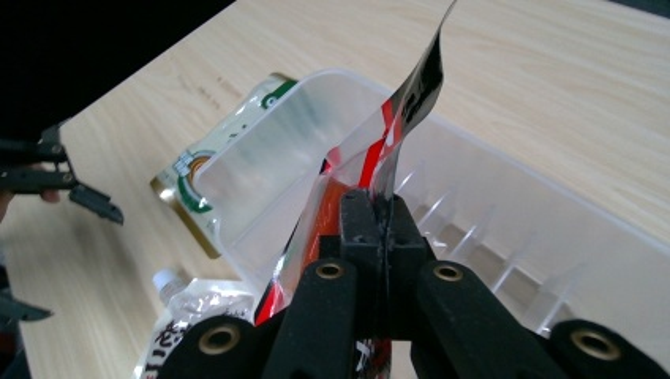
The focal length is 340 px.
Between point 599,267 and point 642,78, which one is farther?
point 642,78

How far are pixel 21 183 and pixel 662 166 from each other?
17.69 inches

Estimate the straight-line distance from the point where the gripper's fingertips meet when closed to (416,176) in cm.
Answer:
14.9

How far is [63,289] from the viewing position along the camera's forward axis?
1.018 feet

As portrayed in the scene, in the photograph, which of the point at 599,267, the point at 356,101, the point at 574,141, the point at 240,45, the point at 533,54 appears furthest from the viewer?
the point at 240,45

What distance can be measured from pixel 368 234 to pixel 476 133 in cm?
24.6

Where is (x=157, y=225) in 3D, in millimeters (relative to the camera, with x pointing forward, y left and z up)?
(322, 167, -34)

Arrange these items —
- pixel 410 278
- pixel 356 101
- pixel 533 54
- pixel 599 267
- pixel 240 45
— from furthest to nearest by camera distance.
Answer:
pixel 240 45 → pixel 533 54 → pixel 356 101 → pixel 599 267 → pixel 410 278

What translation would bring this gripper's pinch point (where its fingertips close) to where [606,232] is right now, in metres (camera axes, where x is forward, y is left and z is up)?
(0.043, -0.115, -0.013)

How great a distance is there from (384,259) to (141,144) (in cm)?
38.5

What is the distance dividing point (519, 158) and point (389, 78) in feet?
0.477

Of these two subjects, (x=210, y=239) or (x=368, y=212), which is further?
(x=210, y=239)

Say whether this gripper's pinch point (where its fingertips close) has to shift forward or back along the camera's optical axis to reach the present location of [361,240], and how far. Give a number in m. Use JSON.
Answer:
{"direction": "back", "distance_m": 0.035}

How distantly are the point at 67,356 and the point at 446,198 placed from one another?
32.6 centimetres

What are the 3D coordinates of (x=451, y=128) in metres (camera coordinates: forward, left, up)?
(0.190, -0.065, 0.034)

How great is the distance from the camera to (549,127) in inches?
10.98

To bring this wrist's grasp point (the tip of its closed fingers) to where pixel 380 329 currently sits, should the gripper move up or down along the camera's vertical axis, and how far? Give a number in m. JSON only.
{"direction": "down", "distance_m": 0.025}

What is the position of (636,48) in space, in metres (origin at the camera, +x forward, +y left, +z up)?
(0.296, -0.261, 0.123)

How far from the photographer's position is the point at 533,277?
0.224 metres

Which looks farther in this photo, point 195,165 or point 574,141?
point 195,165

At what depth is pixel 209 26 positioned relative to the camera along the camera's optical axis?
46.4cm

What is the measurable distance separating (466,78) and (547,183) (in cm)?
19.0

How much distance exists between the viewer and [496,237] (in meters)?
0.226

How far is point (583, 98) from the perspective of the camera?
0.284m

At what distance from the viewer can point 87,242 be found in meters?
0.331

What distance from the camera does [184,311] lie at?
10.16 inches

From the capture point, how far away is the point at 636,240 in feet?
0.480
